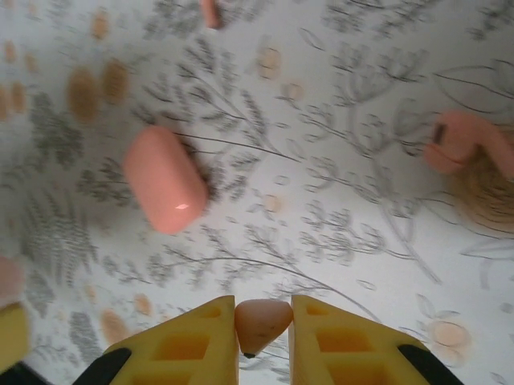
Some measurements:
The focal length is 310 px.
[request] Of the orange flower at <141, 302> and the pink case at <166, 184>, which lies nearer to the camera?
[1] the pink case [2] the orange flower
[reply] 1
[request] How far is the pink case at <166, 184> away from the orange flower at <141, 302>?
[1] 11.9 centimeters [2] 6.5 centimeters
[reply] 1
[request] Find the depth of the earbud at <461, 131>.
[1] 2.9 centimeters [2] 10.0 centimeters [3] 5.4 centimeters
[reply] 2
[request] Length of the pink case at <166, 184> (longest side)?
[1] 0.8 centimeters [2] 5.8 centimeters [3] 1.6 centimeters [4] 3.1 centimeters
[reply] 2
